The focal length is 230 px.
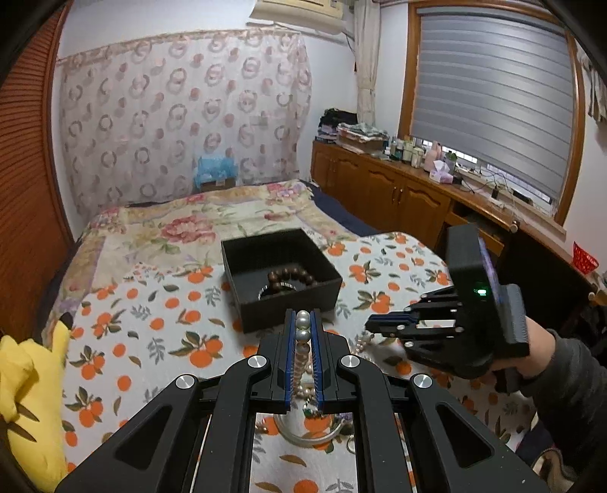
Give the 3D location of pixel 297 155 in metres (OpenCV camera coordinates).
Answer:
(-0.058, -1.032, 2.200)

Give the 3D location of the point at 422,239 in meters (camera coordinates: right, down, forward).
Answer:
(0.772, -0.120, 1.379)

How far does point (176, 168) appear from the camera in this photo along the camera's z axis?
1697mm

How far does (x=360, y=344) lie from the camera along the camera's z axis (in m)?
0.269

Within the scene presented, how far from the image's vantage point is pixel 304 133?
6.850 ft

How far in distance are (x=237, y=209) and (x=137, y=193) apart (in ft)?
3.863

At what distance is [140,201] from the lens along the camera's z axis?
1648 millimetres

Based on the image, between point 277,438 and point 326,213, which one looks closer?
point 277,438

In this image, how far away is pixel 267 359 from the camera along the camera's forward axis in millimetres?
78

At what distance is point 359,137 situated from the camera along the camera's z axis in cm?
161.3

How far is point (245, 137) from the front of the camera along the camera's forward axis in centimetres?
185.1

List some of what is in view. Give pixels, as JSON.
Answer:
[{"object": "yellow plush toy", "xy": [27, 391]}, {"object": "pearl necklace", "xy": [302, 334]}, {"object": "dark wooden bead bracelet", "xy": [291, 274]}]

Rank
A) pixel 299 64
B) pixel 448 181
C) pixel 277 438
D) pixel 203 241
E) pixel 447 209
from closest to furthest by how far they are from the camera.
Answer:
pixel 277 438 < pixel 203 241 < pixel 447 209 < pixel 448 181 < pixel 299 64

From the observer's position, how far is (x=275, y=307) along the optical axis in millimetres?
258

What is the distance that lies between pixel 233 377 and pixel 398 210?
162.5cm

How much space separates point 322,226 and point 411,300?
31.48 inches

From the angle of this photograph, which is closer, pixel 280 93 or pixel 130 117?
pixel 130 117

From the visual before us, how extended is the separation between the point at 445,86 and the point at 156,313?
2167 mm
